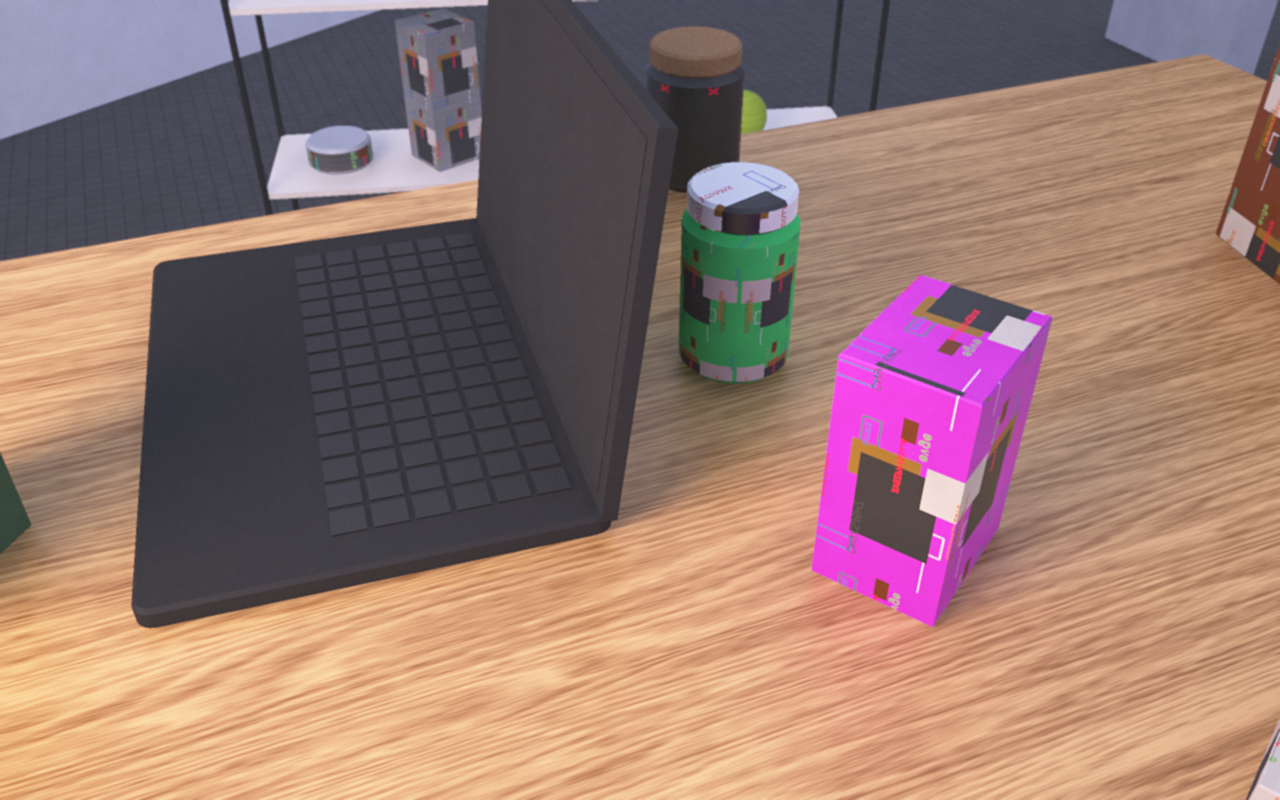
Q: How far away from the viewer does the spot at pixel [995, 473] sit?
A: about 48.0 centimeters
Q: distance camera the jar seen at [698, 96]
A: about 76.5 centimeters
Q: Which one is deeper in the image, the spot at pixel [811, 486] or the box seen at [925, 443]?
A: the spot at pixel [811, 486]
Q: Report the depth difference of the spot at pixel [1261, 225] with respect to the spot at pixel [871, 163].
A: about -13.3 centimeters
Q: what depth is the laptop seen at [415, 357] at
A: about 62.7 centimeters
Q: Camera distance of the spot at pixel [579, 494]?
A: about 53.6 centimeters
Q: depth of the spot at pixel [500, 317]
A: about 65.8 centimeters
